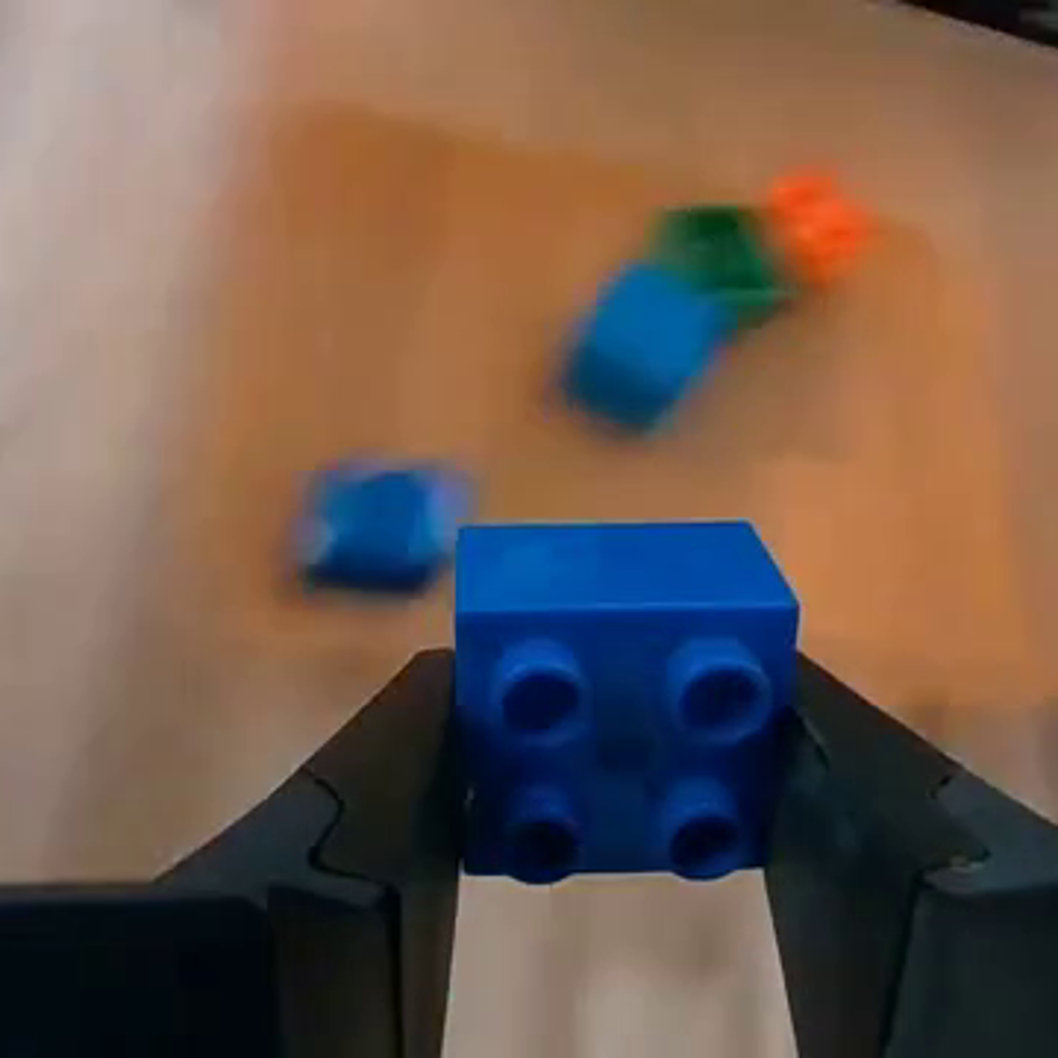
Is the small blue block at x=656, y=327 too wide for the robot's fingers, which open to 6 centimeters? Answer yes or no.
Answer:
No
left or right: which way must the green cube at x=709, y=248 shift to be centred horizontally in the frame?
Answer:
left
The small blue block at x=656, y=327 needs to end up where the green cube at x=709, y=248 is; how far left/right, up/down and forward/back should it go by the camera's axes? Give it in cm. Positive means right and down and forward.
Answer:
2.1, -3.1, 3.3
